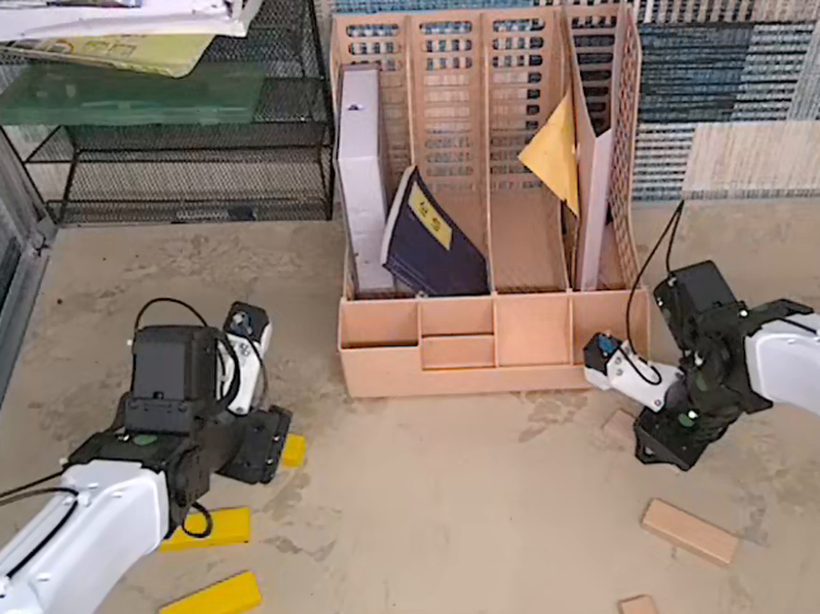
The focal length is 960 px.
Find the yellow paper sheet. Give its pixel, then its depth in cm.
(554, 151), 92.3 cm
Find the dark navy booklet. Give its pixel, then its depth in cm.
(419, 227), 105.3 cm
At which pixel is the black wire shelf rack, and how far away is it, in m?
(240, 123), 0.959 m
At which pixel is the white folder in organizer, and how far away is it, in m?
(362, 141), 1.002 m
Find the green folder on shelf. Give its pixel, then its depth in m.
(225, 93), 1.060 m
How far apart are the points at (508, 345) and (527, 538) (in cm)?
21.7
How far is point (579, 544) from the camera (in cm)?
94.1
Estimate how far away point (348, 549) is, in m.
0.947
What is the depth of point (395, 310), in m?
1.014
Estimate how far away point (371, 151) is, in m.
0.986
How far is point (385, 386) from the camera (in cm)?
103.8
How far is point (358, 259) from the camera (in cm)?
109.2
